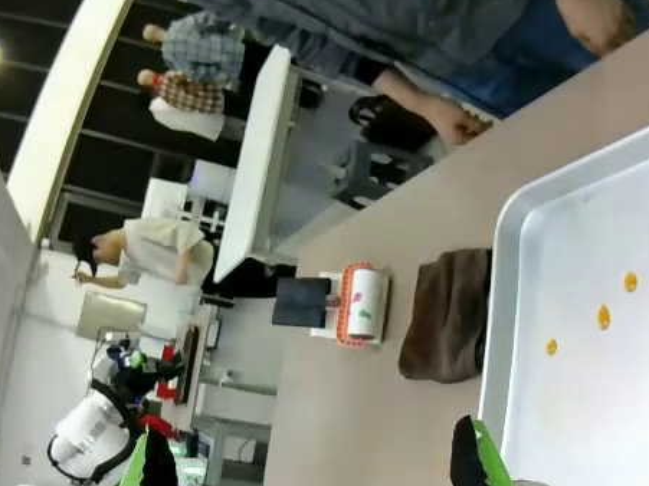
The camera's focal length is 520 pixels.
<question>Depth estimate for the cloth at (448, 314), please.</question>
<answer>62.9 cm</answer>
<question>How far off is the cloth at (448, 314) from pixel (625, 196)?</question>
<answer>26.9 cm</answer>
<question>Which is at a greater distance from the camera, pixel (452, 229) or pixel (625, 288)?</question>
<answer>pixel (452, 229)</answer>
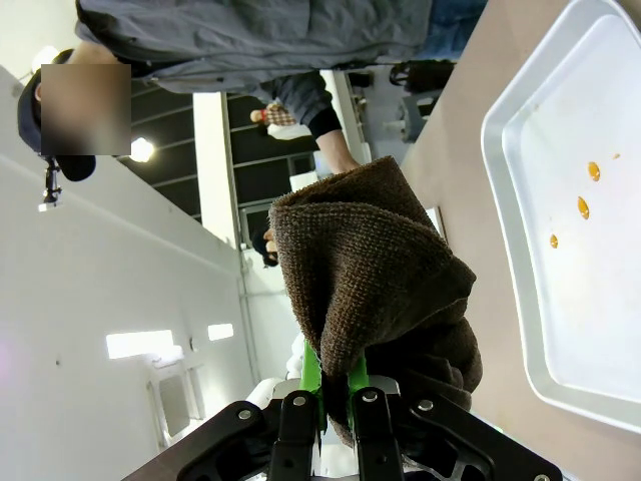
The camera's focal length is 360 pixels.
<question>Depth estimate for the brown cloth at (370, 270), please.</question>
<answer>10.8 cm</answer>
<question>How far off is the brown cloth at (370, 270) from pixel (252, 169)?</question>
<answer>625.0 cm</answer>
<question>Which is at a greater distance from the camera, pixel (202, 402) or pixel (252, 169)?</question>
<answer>pixel (252, 169)</answer>
